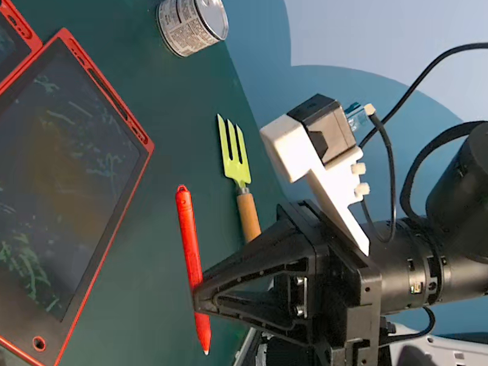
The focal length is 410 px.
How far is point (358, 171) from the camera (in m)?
0.23
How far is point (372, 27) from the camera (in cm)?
61.0
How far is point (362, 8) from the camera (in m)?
0.61
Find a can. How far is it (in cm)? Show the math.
Location: (192, 14)
Edge pixels: (161, 34), (222, 4)
Apparent span = √((222 − 161)² + (34 − 4)²) = 68 px
Actual span ≈ 8.5 cm
Distance = focal length × actual span / apparent span = 410 × 8.5 / 68 = 51.2 cm
